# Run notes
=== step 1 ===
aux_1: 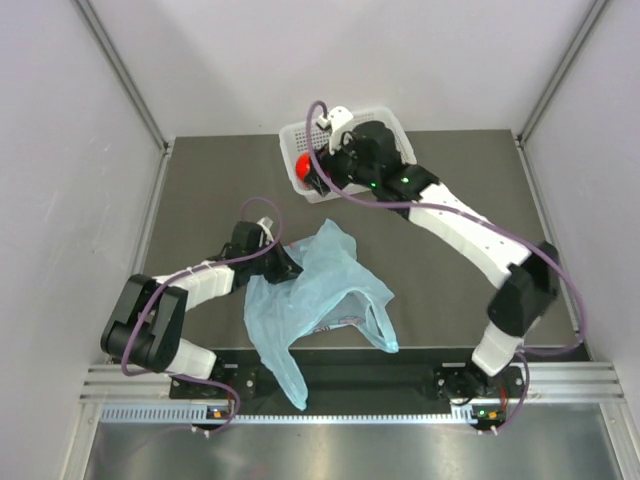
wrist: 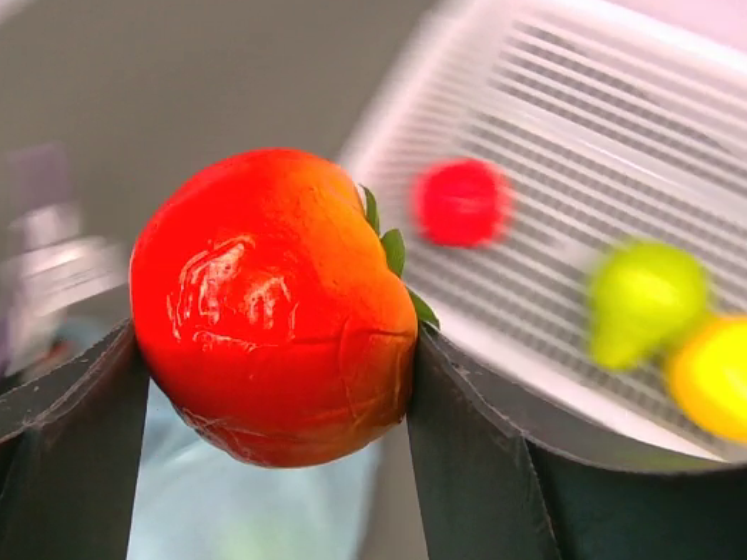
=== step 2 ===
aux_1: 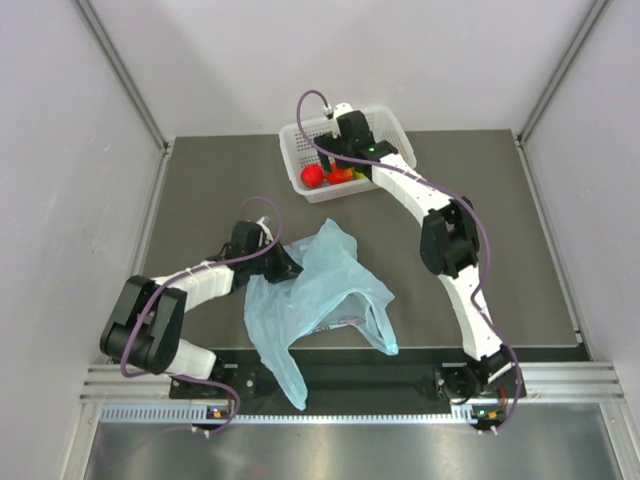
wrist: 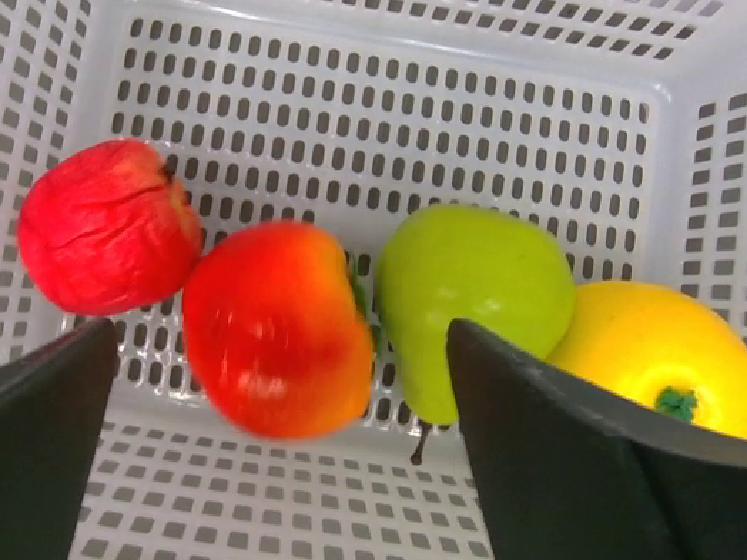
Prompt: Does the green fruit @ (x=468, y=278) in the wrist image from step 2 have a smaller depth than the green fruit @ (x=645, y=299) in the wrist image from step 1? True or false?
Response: true

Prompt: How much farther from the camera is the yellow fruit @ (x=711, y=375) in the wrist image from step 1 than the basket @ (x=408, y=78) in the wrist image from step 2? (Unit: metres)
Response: 0.075

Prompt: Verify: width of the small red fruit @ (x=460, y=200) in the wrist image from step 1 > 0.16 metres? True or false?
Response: false

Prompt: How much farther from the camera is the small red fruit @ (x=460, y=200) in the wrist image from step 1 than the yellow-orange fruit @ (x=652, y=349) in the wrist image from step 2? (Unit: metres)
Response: 0.206

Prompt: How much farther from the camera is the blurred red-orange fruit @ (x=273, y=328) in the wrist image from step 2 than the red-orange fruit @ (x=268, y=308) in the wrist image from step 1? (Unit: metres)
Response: 0.073

